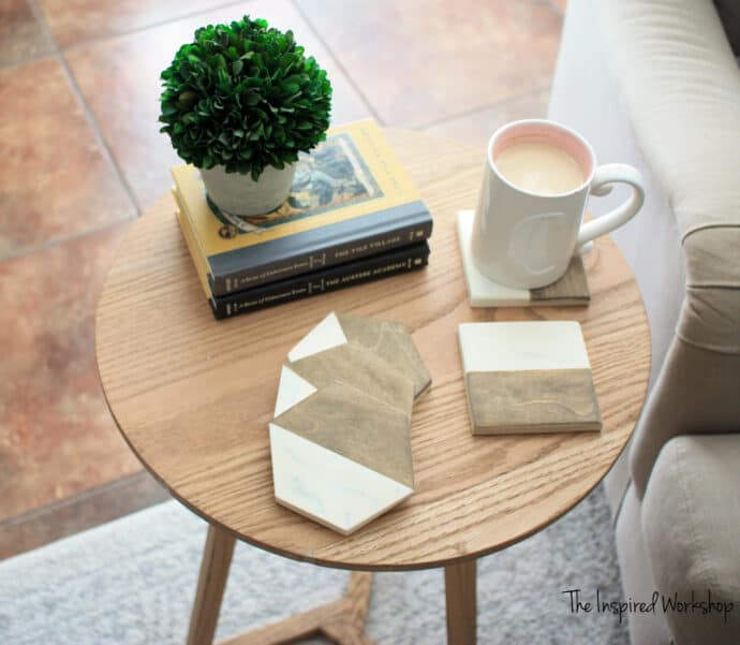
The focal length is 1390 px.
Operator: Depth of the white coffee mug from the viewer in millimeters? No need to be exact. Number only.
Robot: 1043
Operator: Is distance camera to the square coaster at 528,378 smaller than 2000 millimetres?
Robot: Yes
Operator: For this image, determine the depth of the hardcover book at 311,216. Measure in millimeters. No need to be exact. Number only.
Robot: 1095
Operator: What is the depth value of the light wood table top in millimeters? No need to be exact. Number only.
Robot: 1063
